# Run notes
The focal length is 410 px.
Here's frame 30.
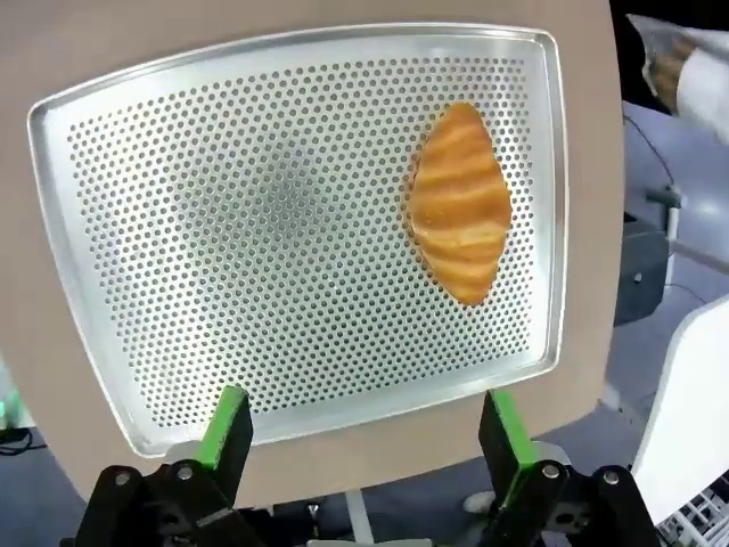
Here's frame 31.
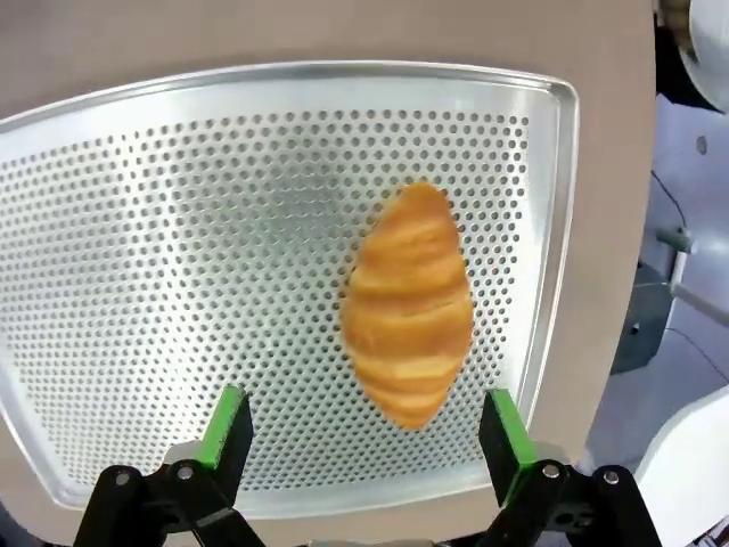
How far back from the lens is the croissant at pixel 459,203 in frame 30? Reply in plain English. 260 mm, roughly.
